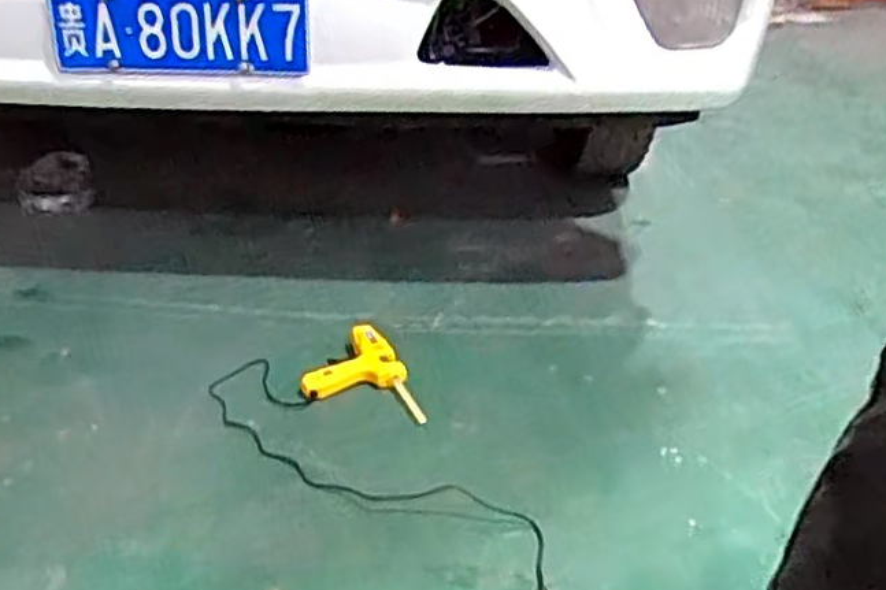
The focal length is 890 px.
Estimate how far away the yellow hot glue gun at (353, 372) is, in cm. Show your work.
Opposite edges: (299, 380), (427, 421)
Physical size ≈ 20.7 cm
Apparent size = √((427 - 299)² + (421 - 380)²) = 134 px
Distance = focal length · physical size / apparent size = 890 · 20.7 / 134 = 137.5 cm
